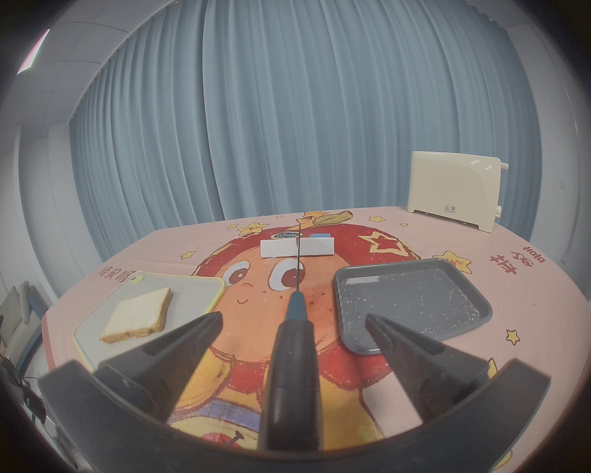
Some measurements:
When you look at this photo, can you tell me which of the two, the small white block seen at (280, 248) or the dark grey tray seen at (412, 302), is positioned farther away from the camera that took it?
The small white block
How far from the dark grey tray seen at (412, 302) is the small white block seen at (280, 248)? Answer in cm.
Approx. 19.0 centimeters
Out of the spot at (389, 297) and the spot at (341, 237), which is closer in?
The spot at (389, 297)
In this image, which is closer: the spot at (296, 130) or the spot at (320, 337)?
The spot at (320, 337)
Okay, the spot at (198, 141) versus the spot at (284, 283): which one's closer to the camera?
The spot at (284, 283)
